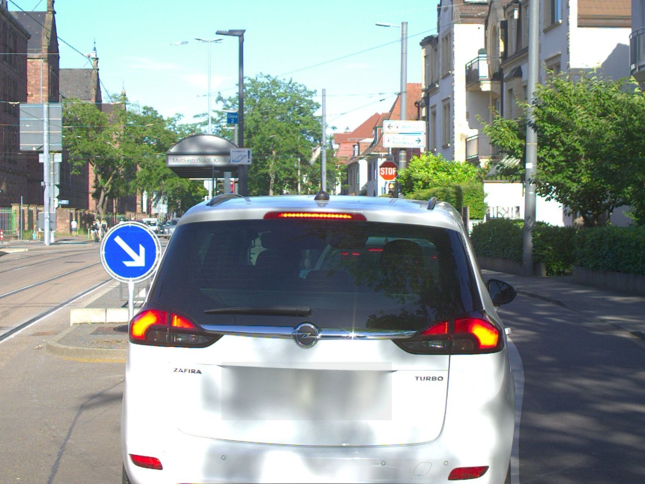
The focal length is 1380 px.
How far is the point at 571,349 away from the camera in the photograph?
16.9 metres

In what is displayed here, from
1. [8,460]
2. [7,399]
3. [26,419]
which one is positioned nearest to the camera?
[8,460]

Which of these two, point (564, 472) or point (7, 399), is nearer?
point (564, 472)

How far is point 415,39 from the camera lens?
195 feet

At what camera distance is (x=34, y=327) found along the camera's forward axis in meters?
19.0

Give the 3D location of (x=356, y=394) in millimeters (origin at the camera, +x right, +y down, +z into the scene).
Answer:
(148, 650, 5928)

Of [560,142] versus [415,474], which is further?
[560,142]

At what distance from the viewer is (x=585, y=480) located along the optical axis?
839 cm

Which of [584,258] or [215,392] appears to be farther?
[584,258]

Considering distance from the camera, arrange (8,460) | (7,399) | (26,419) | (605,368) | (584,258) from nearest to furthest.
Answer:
1. (8,460)
2. (26,419)
3. (7,399)
4. (605,368)
5. (584,258)

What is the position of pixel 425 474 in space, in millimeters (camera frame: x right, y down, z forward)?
(429, 962, 5766)

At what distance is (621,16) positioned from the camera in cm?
4964

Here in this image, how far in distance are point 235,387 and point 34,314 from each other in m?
16.1

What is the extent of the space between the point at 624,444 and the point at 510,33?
5563 cm

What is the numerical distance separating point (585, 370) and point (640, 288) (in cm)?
1304

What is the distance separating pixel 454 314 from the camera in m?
5.84

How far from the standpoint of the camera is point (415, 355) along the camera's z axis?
581 cm

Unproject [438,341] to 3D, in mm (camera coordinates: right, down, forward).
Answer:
(494, 417, 5868)

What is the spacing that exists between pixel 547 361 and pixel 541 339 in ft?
8.97

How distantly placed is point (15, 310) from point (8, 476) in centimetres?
1450

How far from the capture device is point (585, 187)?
34349 mm

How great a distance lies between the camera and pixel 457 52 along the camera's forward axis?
6993 centimetres

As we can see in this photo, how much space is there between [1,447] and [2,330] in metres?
9.68
